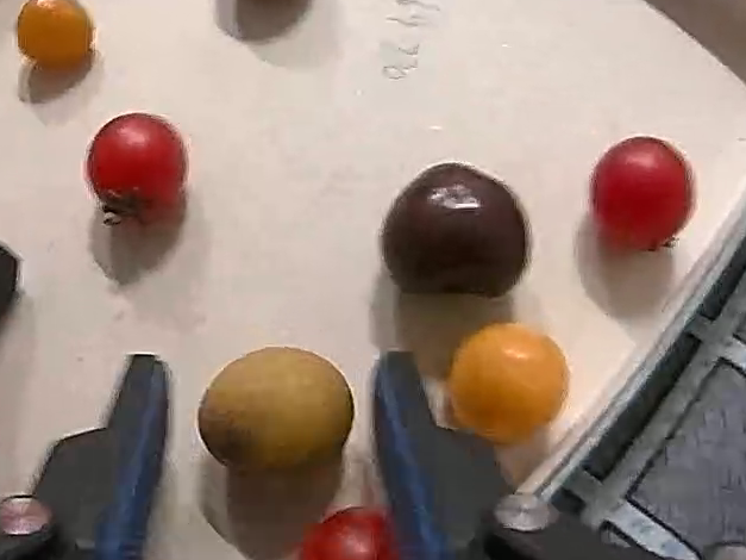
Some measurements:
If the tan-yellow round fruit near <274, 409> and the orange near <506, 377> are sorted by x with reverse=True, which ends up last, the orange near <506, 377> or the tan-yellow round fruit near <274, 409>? The tan-yellow round fruit.
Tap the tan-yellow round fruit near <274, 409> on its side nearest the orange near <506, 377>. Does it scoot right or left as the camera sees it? Left.
